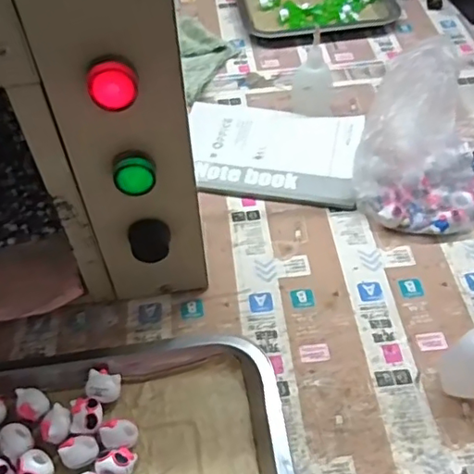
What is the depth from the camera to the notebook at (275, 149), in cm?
59.9
